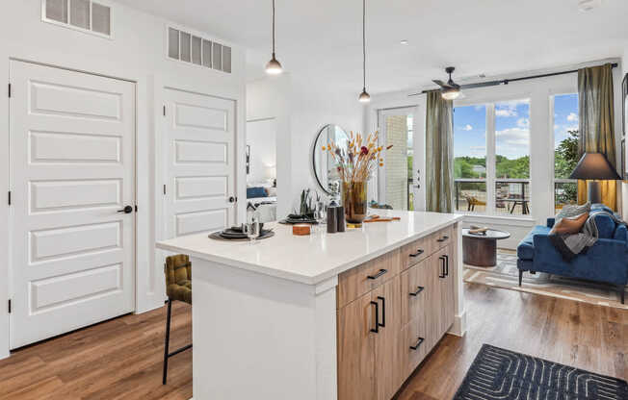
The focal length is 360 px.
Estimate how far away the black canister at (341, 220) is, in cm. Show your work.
Edges: (340, 205), (341, 232)
Real size ≈ 14.8 cm
Size in pixels = √((341 − 340)² + (232 − 205)²) = 27 px
Depth = focal length × real size ÷ size in pixels = 360 × 14.8 ÷ 27 = 197.3 cm
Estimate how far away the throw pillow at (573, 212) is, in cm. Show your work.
Edges: (556, 215), (590, 207)
Real size ≈ 38.9 cm
Size in pixels = √((590 − 556)² + (215 − 207)²) = 35 px
Depth = focal length × real size ÷ size in pixels = 360 × 38.9 ÷ 35 = 400.1 cm
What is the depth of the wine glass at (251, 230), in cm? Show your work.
Edges: (253, 218), (251, 242)
Real size ≈ 11.3 cm
Size in pixels = √((253 − 251)² + (242 − 218)²) = 24 px
Depth = focal length × real size ÷ size in pixels = 360 × 11.3 ÷ 24 = 169.5 cm
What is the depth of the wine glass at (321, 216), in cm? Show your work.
Edges: (321, 200), (319, 230)
Real size ≈ 18.3 cm
Size in pixels = √((321 − 319)² + (230 − 200)²) = 30 px
Depth = focal length × real size ÷ size in pixels = 360 × 18.3 ÷ 30 = 219.6 cm
